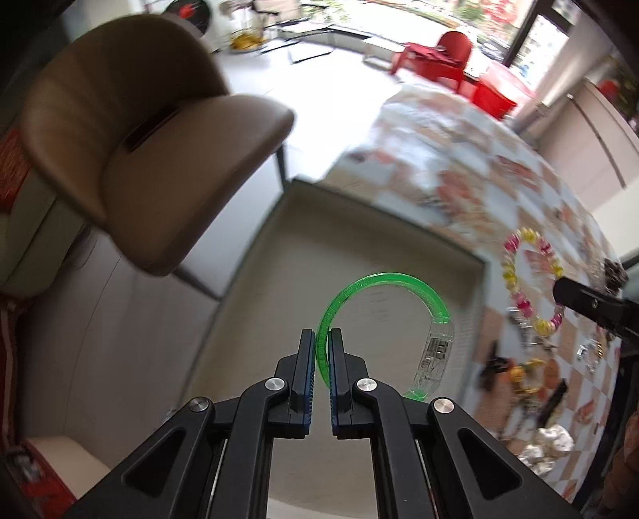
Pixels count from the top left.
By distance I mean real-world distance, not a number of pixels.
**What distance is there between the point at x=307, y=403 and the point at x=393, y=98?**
About 43.9 cm

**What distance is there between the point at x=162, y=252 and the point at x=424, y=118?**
About 48.9 cm

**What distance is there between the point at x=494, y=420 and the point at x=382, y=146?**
About 36.4 cm

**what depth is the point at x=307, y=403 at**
About 7.2 cm

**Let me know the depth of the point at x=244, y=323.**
About 20.3 cm

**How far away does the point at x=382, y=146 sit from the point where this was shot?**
About 28.6 cm

